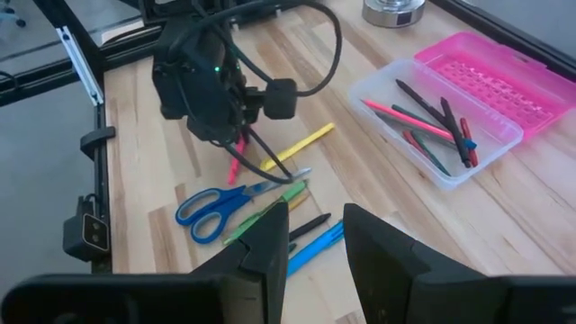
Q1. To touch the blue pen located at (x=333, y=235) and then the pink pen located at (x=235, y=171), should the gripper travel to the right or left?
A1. left

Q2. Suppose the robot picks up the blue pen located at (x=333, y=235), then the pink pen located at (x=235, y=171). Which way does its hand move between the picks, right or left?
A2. left

